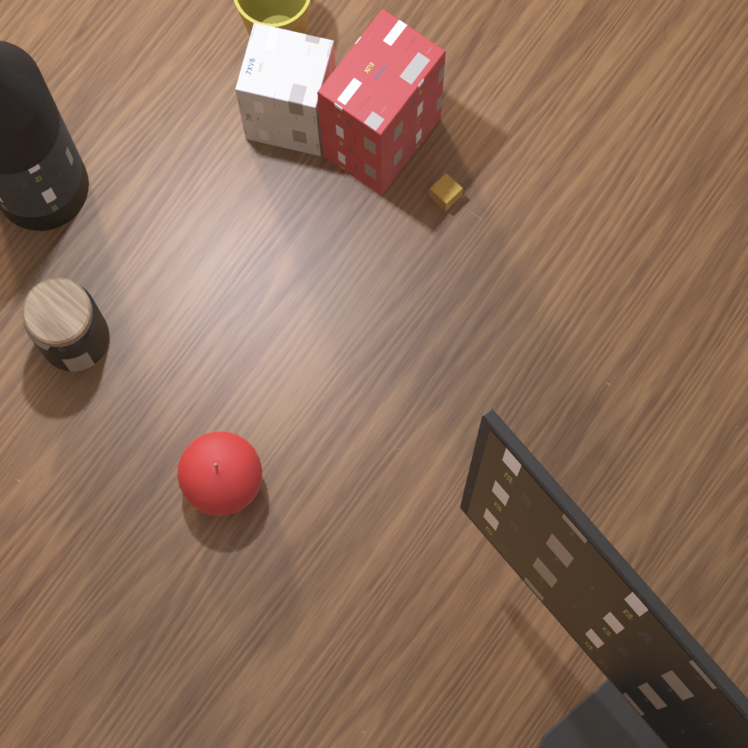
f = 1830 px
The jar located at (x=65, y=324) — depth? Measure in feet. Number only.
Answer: 5.1
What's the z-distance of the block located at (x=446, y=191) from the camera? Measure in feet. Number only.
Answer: 5.5
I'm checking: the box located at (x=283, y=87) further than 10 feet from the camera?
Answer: No.
